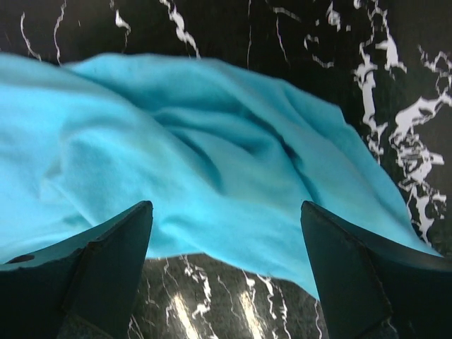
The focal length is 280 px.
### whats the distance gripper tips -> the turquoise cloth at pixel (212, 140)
3.9 cm

